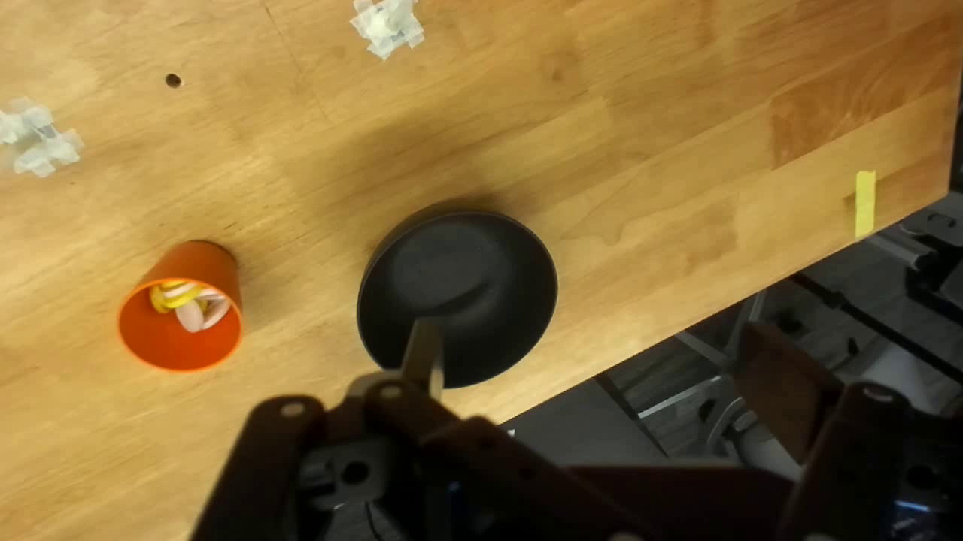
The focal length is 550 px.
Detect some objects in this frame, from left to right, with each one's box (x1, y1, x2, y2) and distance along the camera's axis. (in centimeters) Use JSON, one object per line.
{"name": "orange cup", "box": [118, 240, 242, 371], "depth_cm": 39.9}
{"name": "yellow and white candy", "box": [150, 281, 230, 333], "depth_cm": 41.3}
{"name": "black bowl", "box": [357, 211, 557, 388], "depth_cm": 52.3}
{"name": "yellow tape strip", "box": [855, 171, 876, 238], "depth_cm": 59.5}

